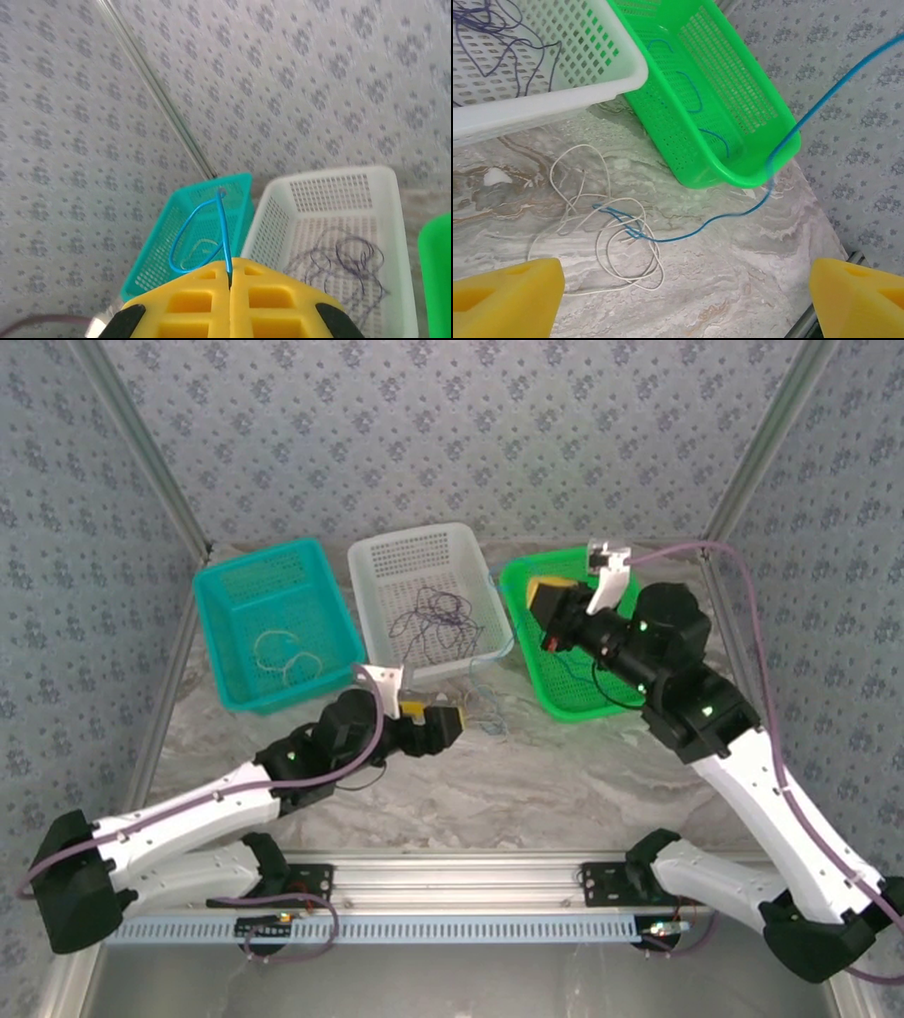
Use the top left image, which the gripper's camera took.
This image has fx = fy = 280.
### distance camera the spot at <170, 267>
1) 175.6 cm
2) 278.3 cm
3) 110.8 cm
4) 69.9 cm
4) 69.9 cm

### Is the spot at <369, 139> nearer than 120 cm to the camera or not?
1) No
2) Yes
2) Yes

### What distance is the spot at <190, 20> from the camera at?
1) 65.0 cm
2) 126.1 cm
1) 65.0 cm

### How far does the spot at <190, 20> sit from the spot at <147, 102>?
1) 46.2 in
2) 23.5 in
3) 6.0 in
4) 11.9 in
4) 11.9 in

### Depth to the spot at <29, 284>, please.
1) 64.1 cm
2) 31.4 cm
1) 64.1 cm

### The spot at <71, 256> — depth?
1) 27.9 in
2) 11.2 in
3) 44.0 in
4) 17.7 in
1) 27.9 in

